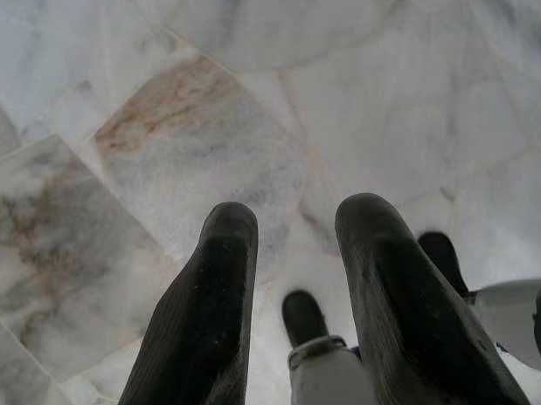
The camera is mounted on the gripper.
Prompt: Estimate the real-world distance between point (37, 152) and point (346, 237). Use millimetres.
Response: 733 mm.

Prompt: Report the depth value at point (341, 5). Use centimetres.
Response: 65.3 cm.

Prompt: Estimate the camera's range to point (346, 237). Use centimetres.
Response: 9.5 cm.

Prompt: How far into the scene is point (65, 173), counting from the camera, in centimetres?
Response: 65.9 cm.

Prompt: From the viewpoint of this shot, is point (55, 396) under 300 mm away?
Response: Nope.

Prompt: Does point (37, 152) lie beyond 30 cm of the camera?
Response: Yep.

